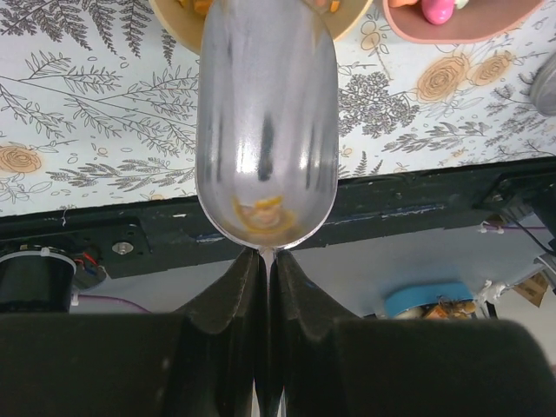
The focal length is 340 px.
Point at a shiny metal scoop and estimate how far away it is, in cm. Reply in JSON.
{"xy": [267, 123], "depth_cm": 12.8}
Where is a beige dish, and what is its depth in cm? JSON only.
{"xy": [180, 21], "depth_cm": 15.2}
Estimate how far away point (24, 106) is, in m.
0.207
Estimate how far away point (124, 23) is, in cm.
18.2
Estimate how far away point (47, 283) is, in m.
0.291
